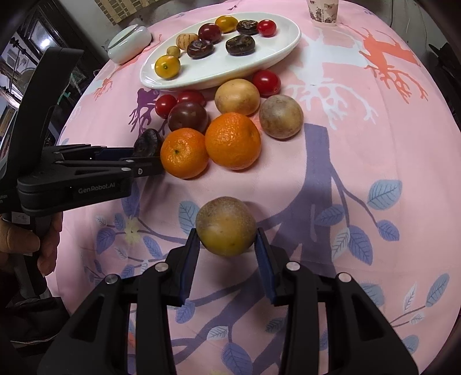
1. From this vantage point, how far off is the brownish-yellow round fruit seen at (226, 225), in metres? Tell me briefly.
The brownish-yellow round fruit seen at (226, 225) appears at a camera distance of 0.102 metres.
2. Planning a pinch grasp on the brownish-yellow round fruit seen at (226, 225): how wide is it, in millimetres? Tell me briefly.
The width across the brownish-yellow round fruit seen at (226, 225) works out to 36 millimetres.
